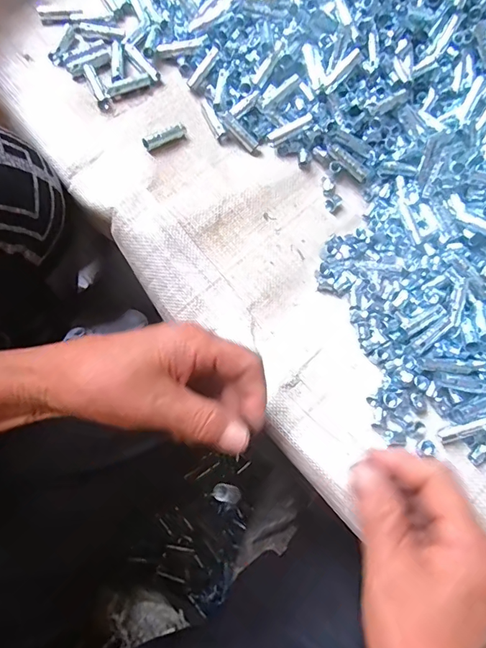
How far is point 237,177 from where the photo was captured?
1.244ft

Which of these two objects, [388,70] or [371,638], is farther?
[388,70]

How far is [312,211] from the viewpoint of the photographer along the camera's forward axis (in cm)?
38.2

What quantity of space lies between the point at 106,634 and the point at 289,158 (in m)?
0.459

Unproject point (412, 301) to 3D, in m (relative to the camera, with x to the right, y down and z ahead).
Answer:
(0.134, -0.017, 0.351)

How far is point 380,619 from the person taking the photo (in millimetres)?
209

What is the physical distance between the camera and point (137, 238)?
0.346m

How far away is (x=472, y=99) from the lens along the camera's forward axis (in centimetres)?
39.6

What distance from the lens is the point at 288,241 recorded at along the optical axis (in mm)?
370

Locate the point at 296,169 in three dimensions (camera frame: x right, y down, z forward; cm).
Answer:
(4.7, -13.6, 39.0)

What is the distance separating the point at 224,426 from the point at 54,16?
405 mm

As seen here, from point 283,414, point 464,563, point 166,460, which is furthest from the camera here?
point 166,460

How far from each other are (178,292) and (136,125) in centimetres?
15.8

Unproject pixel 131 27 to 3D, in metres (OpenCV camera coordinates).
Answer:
(-0.105, -0.277, 0.415)

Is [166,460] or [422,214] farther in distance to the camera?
[166,460]

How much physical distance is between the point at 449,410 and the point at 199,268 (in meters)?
0.216

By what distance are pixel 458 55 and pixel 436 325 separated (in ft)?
0.859

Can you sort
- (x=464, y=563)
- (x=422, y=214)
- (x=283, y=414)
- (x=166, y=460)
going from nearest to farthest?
1. (x=464, y=563)
2. (x=283, y=414)
3. (x=422, y=214)
4. (x=166, y=460)

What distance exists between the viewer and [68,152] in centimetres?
37.0

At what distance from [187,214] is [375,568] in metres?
0.273

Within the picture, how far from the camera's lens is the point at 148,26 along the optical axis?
1.356 feet

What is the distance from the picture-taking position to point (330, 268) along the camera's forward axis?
14.19 inches

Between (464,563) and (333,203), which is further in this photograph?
(333,203)
